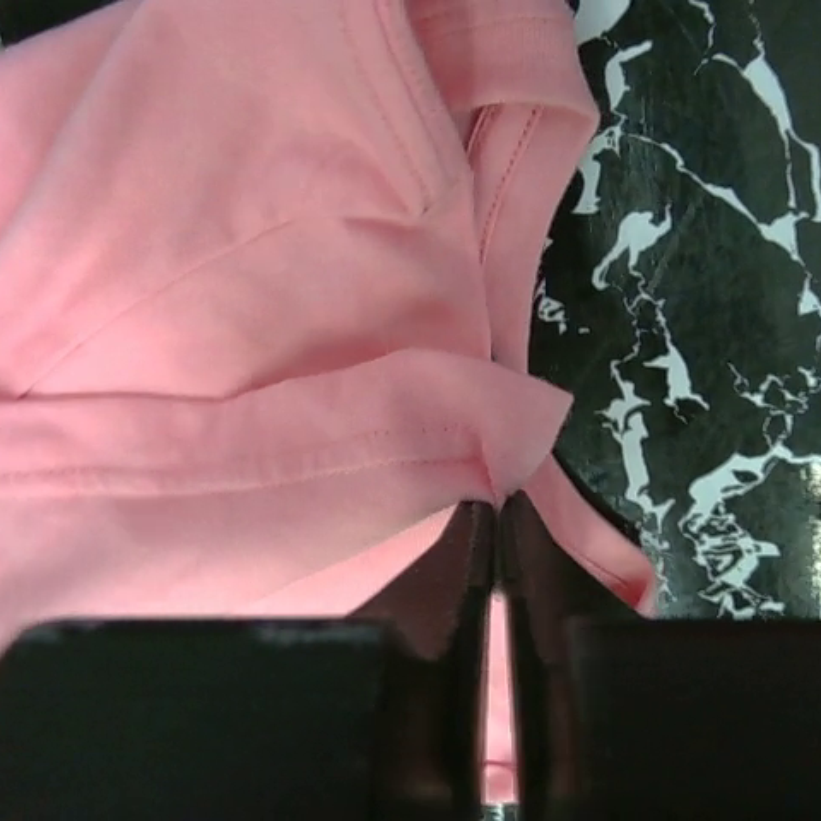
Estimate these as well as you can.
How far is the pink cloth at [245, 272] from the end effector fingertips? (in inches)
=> Looks like 2.9in.
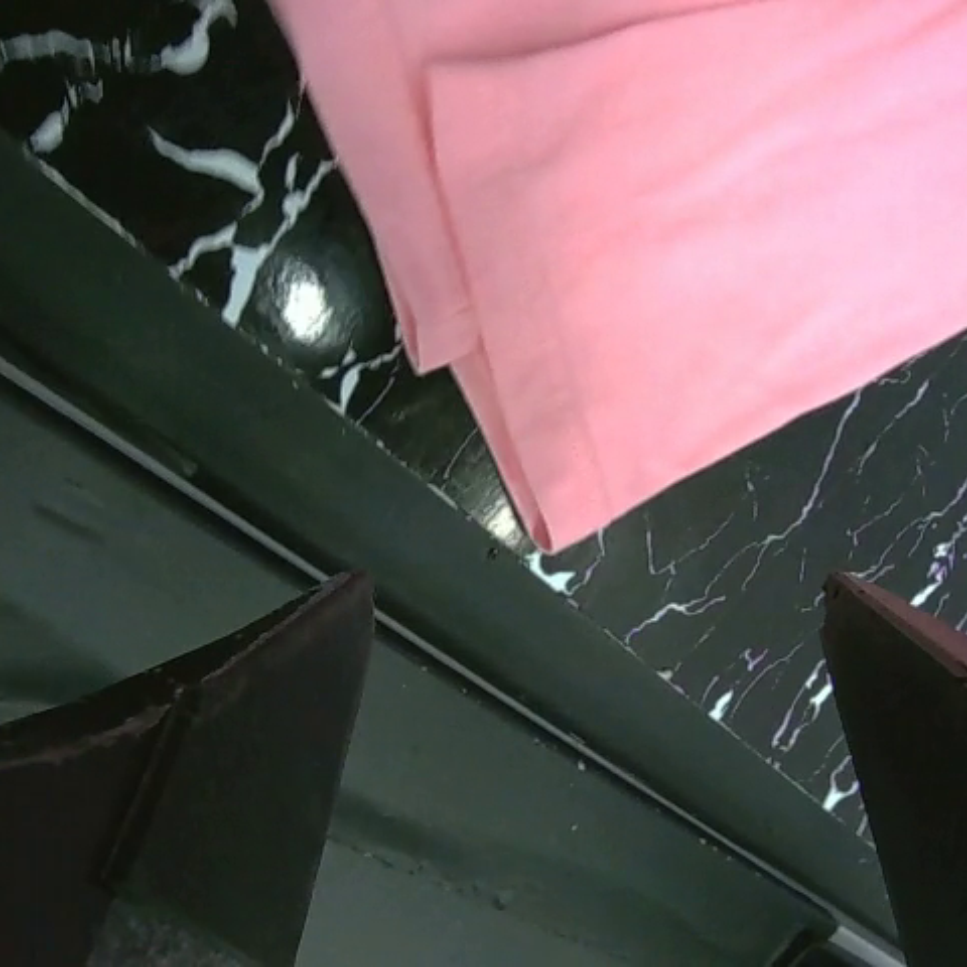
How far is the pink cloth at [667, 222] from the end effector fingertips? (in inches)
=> Looks like 4.9in.
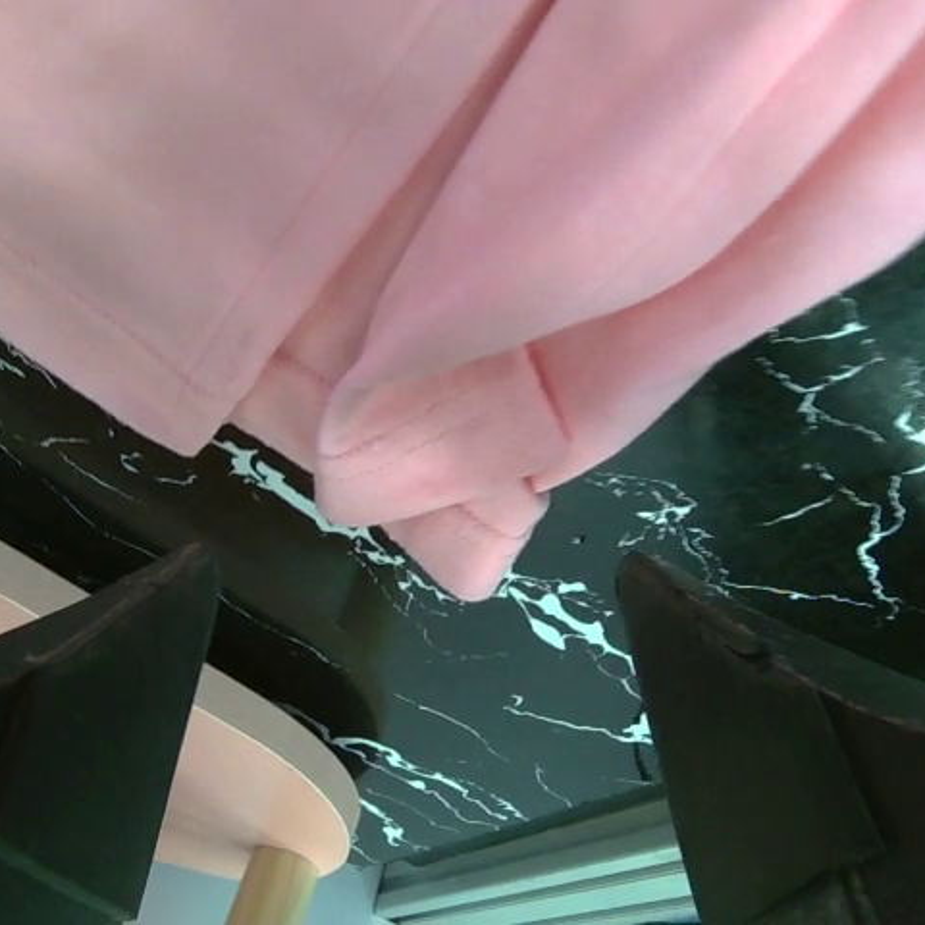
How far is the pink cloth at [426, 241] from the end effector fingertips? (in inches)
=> Looks like 2.5in.
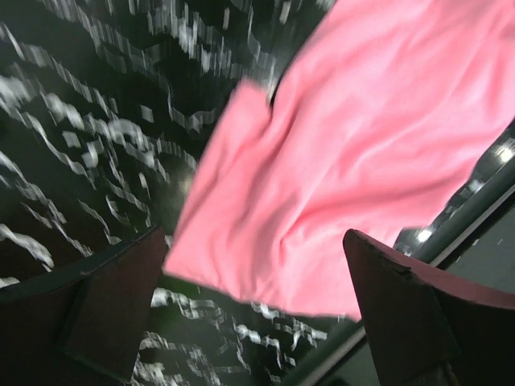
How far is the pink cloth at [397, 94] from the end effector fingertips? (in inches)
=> Looks like 8.1in.
